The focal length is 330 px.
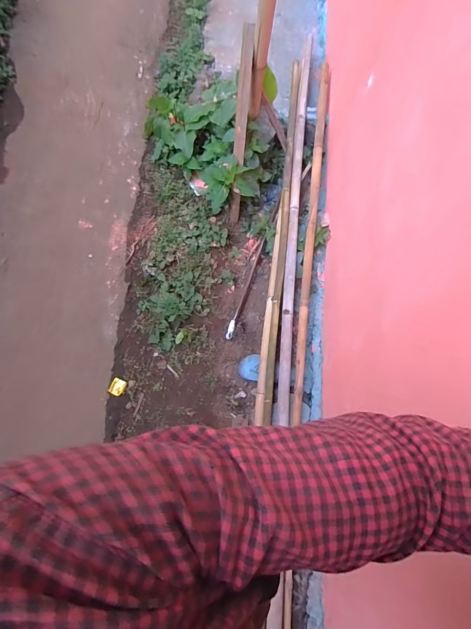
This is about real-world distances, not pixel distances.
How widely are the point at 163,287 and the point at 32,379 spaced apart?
65.5cm

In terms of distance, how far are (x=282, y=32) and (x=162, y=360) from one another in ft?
6.655

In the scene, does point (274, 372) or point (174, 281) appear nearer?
point (274, 372)

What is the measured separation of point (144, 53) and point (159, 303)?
1.586m

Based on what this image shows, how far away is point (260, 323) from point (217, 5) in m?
1.999

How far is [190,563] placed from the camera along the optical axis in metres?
0.145

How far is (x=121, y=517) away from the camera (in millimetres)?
135

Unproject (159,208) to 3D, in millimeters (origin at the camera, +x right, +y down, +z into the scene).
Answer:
(-369, -516, 1624)

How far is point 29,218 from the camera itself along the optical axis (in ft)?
5.084

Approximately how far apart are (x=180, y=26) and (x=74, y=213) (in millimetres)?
1450

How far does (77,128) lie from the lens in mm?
1727

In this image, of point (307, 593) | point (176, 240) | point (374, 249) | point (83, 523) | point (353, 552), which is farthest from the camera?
point (176, 240)

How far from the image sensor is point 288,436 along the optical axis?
20.4 cm

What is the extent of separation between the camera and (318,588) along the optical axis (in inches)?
44.37

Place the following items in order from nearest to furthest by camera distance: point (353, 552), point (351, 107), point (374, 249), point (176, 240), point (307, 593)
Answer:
1. point (353, 552)
2. point (374, 249)
3. point (307, 593)
4. point (351, 107)
5. point (176, 240)

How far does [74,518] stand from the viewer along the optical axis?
0.412 feet

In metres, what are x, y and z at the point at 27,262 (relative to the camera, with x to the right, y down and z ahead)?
(-0.930, -0.233, 1.495)

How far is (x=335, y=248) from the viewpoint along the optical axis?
1.350 meters

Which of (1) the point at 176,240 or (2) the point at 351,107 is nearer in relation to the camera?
(2) the point at 351,107

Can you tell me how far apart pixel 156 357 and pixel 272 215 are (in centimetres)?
83.4

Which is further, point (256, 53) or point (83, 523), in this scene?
point (256, 53)

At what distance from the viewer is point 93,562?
0.124 meters

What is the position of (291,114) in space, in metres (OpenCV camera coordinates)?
(0.277, -0.991, 1.655)
